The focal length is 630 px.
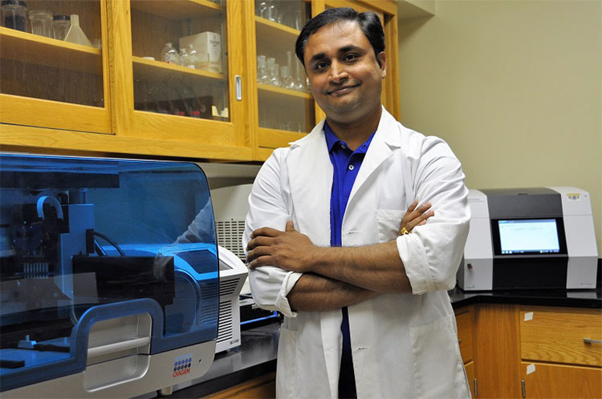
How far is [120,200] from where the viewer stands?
1.18m

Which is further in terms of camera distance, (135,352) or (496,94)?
(496,94)

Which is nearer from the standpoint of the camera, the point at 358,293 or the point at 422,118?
the point at 358,293

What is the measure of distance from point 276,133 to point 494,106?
52.2 inches

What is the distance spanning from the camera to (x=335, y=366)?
1486mm

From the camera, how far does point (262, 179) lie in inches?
66.9

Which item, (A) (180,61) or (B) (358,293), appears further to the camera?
(A) (180,61)

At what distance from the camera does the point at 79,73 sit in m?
1.76

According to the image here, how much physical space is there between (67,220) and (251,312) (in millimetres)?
1050

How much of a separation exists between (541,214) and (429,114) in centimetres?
94

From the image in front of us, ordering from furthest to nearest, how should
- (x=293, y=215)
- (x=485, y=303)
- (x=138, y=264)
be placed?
1. (x=485, y=303)
2. (x=293, y=215)
3. (x=138, y=264)

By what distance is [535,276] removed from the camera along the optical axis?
8.54 ft

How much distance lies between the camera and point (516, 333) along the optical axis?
2.48 meters

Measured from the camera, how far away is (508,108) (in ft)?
10.3

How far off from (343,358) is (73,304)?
0.71 m

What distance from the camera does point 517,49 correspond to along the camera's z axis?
3102mm

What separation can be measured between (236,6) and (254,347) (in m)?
1.20

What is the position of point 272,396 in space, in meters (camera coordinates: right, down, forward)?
(-0.08, 0.53, 1.68)

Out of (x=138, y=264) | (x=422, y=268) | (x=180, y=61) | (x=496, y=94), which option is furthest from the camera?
(x=496, y=94)

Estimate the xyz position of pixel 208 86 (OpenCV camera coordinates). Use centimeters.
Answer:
(-32, -39, 218)

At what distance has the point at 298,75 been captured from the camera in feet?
8.66

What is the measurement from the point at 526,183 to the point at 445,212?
1.80 meters

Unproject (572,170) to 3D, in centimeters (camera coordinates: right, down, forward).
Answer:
(128, -14, 296)
